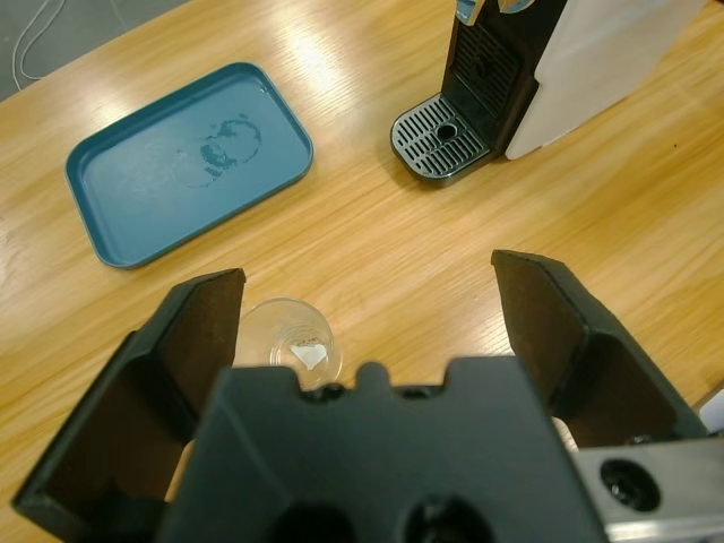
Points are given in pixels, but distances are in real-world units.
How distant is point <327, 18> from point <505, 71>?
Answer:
My estimate is 272 millimeters.
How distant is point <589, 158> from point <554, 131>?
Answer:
My estimate is 50 millimeters.
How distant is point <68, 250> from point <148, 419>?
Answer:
My estimate is 375 millimeters.
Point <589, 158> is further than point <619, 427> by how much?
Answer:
About 273 millimeters further away.
